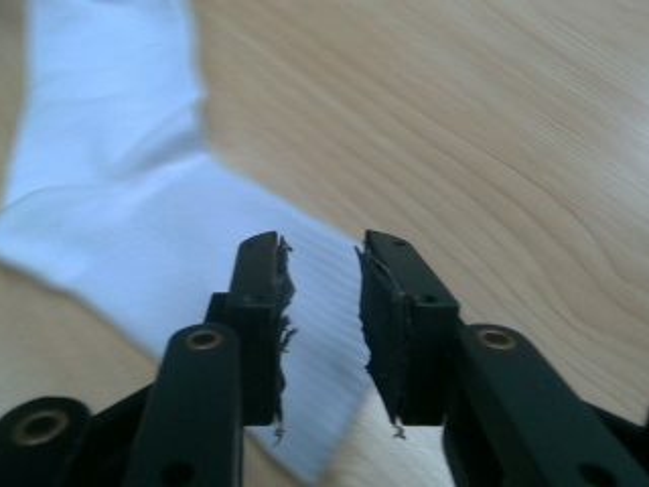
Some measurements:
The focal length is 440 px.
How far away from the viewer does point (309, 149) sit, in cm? 18.5 centimeters
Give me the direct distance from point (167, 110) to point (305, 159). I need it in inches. 2.6 inches
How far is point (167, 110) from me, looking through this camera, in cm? 19.0 centimeters
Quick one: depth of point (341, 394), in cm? 14.0 centimeters
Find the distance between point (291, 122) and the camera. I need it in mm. 191 millimeters
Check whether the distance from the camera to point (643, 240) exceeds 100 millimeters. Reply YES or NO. YES
